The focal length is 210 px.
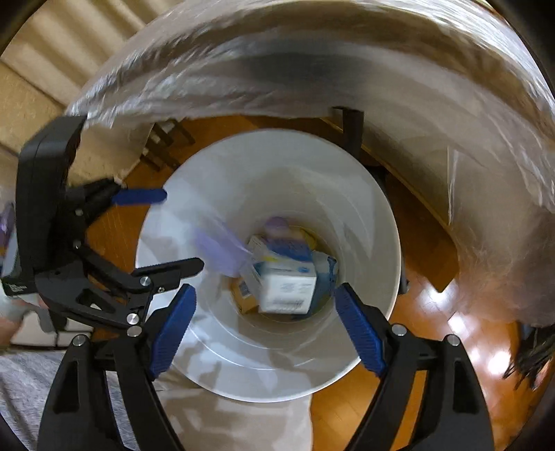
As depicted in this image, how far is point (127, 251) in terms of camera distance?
51.99 inches

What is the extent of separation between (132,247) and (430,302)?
1850 millimetres

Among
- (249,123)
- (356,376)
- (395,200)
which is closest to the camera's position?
(356,376)

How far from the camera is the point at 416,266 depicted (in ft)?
2.784

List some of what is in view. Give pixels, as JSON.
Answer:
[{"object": "white box", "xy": [287, 288]}]

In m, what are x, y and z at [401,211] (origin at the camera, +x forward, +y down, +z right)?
(0.937, -0.124, 0.689)

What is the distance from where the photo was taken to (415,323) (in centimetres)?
78.5

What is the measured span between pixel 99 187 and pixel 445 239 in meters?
1.264

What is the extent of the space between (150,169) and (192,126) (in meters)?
0.495

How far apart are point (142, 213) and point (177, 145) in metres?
0.624

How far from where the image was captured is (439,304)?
2.505 ft

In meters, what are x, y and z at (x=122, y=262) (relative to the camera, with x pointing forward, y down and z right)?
(1.315, 0.198, -1.060)

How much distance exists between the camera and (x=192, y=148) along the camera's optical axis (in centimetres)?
146.6

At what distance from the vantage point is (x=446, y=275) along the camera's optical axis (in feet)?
2.572

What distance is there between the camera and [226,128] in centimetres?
141.9

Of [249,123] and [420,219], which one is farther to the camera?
[249,123]

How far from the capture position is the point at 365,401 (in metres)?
0.736
